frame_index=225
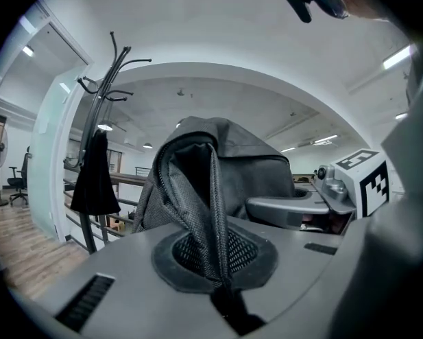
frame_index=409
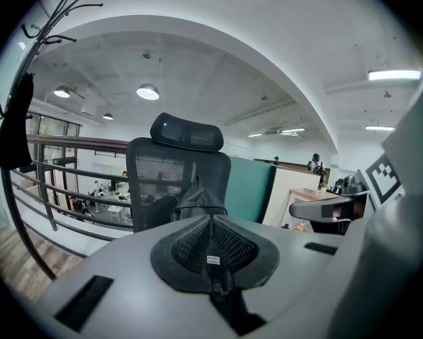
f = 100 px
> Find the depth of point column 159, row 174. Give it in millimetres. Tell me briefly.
I'd estimate 412 millimeters.
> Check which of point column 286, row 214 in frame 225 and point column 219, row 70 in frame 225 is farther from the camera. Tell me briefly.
Point column 219, row 70 in frame 225 lies farther out.
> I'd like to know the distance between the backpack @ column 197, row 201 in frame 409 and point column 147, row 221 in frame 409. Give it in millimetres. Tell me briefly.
Around 233 millimeters.
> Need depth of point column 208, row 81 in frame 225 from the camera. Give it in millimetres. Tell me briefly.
It's roughly 2191 millimeters from the lens.
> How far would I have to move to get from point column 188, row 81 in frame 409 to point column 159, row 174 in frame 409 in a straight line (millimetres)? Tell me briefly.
About 3685 millimeters.
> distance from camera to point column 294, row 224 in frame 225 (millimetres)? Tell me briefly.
85 millimeters.
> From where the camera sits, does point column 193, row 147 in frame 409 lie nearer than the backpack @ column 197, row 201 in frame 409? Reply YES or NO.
NO.
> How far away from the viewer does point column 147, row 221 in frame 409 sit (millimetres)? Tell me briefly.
The depth is 363 millimeters.
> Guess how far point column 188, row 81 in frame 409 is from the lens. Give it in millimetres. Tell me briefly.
About 2680 millimeters from the camera.
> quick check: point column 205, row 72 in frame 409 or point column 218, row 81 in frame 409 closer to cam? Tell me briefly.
Point column 205, row 72 in frame 409 is closest.
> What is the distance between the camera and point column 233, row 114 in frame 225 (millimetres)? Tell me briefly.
About 3604 millimeters.
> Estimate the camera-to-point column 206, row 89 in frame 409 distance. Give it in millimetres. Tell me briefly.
3093 millimeters.
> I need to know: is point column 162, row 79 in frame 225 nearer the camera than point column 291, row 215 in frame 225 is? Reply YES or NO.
NO.
